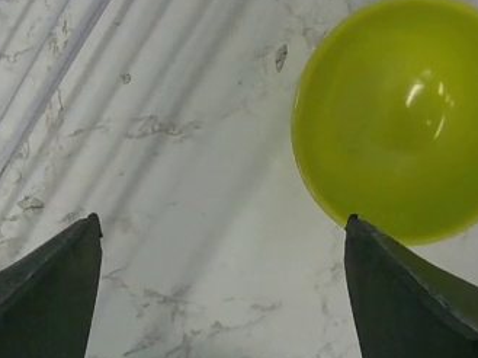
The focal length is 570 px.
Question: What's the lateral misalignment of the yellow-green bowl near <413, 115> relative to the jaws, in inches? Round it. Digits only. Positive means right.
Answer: 4

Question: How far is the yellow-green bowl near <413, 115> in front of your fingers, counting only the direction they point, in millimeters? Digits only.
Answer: 125

